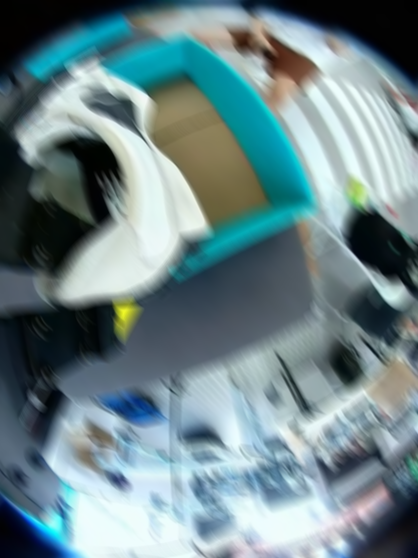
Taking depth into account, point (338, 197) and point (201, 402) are two thousand one hundred four millimetres apart.
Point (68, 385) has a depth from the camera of four hundred ninety-eight millimetres.
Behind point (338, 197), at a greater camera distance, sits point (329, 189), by three hundred sixty-four millimetres.
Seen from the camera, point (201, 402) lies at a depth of one thousand seven hundred thirty-seven millimetres.
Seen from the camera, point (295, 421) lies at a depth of one thousand two hundred eighty-one millimetres.
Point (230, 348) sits four hundred fifty-two millimetres from the camera.
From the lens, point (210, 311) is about four hundred three millimetres away.
